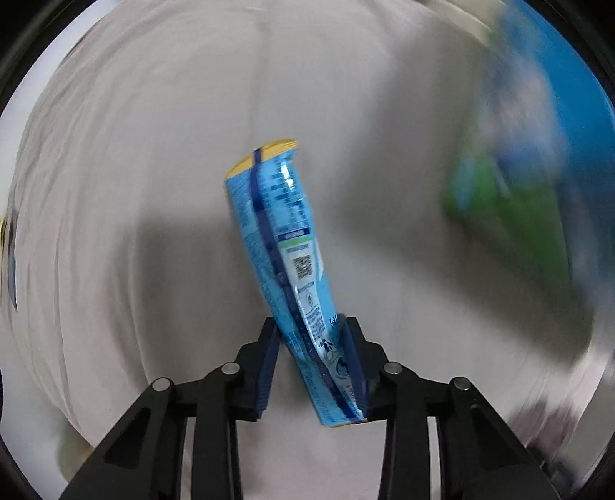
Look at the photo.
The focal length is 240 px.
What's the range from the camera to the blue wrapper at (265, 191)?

about 9.4 cm

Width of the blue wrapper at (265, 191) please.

about 2.8 cm

